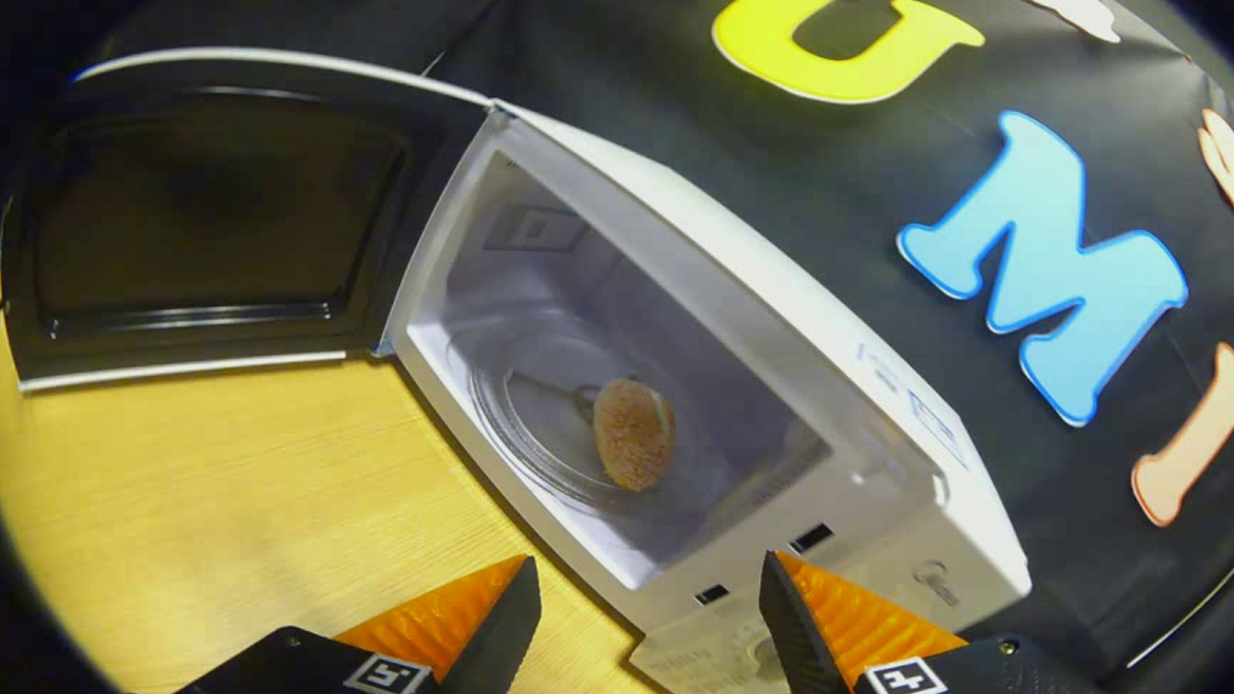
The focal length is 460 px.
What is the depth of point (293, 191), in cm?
17.8
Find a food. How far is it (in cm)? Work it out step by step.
Pixel: (636, 432)
Edges: (594, 435), (675, 435)
Apparent size = 675 - 594 = 81 px
True size ≈ 6.3 cm
Distance from the camera = focal length · true size / apparent size = 460 · 6.3 / 81 = 35.8 cm
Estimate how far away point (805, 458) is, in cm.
20.3
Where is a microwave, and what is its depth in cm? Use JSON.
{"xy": [286, 205], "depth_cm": 18.1}
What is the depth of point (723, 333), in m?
0.198
